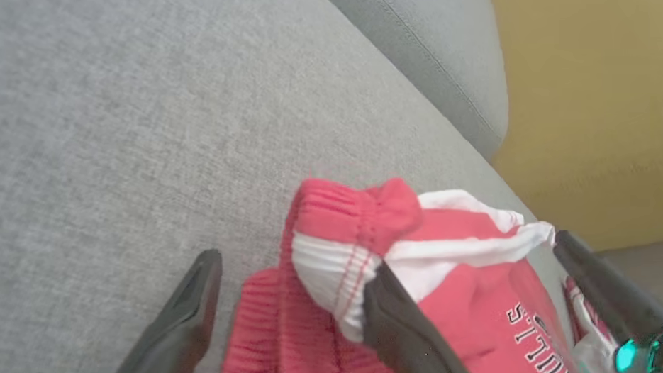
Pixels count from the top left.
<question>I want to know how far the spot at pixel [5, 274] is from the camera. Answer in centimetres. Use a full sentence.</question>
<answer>Looking through the camera, the spot at pixel [5, 274] is about 6.6 centimeters away.</answer>
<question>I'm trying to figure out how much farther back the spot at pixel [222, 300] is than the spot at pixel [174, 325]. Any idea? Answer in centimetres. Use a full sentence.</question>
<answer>Relative to the camera, the spot at pixel [222, 300] is deeper than the spot at pixel [174, 325] by 3.2 centimeters.</answer>
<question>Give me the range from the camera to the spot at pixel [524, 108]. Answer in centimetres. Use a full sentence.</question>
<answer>The image puts the spot at pixel [524, 108] at a depth of 72.4 centimeters.</answer>
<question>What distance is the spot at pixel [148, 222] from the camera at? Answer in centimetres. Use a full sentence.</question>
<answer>Along the camera's viewing axis, the spot at pixel [148, 222] is 9.4 centimeters out.</answer>
